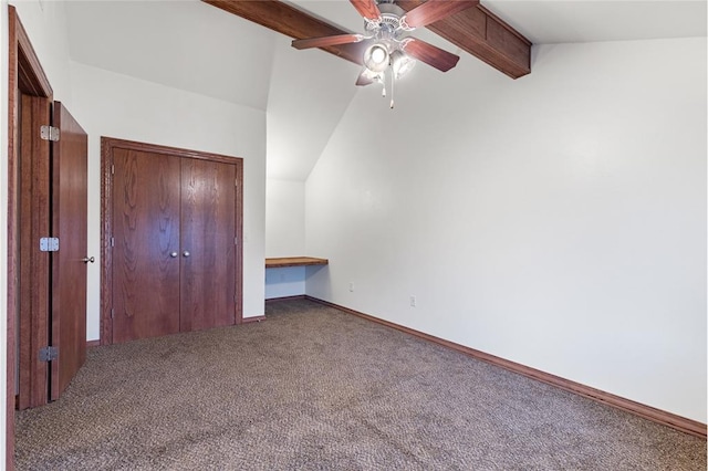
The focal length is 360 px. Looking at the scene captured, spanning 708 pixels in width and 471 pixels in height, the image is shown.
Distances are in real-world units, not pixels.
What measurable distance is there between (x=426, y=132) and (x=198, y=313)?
3.19 m

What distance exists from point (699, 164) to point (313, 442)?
2.76m

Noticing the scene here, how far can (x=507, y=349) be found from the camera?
124 inches

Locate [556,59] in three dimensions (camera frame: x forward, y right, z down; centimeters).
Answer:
(277, 155, -135)

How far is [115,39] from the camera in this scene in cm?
321

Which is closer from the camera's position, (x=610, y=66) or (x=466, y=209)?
(x=610, y=66)

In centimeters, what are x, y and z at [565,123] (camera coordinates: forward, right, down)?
(273, 160, -85)

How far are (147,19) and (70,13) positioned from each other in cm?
57

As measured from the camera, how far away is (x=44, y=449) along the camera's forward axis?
6.21 feet

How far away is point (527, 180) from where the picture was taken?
2.98m

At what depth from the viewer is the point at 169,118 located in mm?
3783

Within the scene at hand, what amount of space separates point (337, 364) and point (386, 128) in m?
2.73

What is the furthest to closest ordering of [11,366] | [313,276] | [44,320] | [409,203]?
[313,276], [409,203], [44,320], [11,366]

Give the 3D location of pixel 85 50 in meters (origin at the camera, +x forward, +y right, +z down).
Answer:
(3.23, -2.39, -1.65)

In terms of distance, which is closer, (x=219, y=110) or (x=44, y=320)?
(x=44, y=320)

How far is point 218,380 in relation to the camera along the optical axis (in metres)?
2.76

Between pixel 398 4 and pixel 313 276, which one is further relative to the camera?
pixel 313 276

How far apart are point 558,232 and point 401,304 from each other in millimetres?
1923

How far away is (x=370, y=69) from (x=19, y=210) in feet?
7.57

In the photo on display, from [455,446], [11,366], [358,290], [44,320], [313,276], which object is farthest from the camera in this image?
[313,276]

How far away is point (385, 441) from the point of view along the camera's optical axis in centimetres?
200

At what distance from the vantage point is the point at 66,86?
10.1ft

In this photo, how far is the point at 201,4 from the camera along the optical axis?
306 cm
